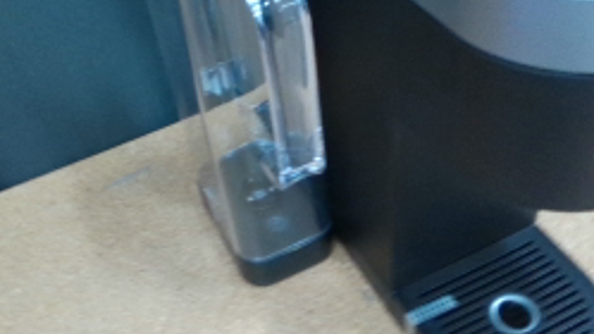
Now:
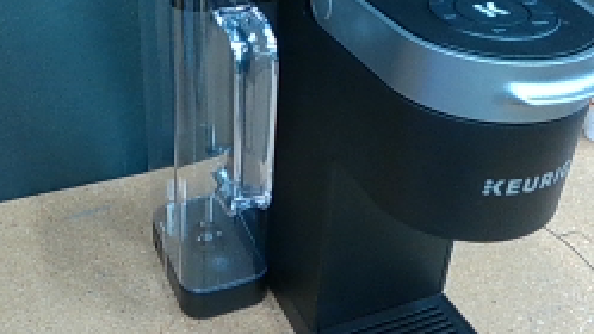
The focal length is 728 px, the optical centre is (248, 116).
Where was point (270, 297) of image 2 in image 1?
[339, 249]
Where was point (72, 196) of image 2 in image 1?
[108, 160]
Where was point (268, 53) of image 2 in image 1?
[294, 2]
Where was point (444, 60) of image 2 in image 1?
[533, 1]
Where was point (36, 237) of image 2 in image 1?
[77, 213]
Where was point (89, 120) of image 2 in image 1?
[110, 76]
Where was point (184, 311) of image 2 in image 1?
[246, 279]
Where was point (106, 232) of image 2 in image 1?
[149, 197]
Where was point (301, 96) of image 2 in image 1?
[343, 40]
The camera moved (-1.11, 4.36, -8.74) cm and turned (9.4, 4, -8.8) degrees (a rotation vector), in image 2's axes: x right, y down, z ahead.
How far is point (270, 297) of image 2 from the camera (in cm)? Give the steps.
Match in image 1: (339, 249)
Lens distortion: small
Without the rotation = (339, 249) rotated by (-9.4, -4, 8.8) degrees = (259, 385)
Parallax in y = 385 - 297 = 88 px
Pixels from centre = 385 - 116 = 269 px
Depth = (focal length · move down - pixels from centre · move ahead) / parallax = (728 · 4.36 - 269 · (-8.74)) / 88 = (3174.08 - (-2351.06)) / 88 = 5525.14 / 88 = 62.8 cm
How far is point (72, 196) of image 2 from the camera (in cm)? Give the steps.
Match in image 1: (108, 160)
Lens distortion: small
Without the rotation = (108, 160) rotated by (-9.4, -4, 8.8) degrees = (36, 256)
Parallax in y = 256 - 196 = 60 px
Pixels from centre = 256 - 116 = 140 px
Depth = (focal length · move down - pixels from centre · move ahead) / parallax = (728 · 4.36 - 140 · (-8.74)) / 60 = (3174.08 - (-1223.6)) / 60 = 4397.68 / 60 = 73.3 cm
